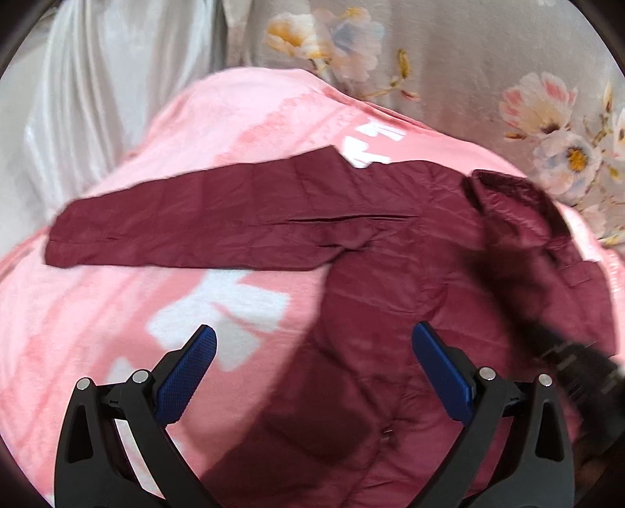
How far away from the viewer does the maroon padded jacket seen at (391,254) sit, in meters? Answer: ~0.220 meters
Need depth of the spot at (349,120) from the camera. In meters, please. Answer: ~0.425 meters
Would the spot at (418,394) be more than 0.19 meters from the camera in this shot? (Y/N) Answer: N
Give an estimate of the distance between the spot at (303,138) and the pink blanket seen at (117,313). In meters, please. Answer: ~0.360 meters
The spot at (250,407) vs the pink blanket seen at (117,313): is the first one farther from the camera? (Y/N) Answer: N
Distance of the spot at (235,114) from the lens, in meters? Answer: ~0.352 meters
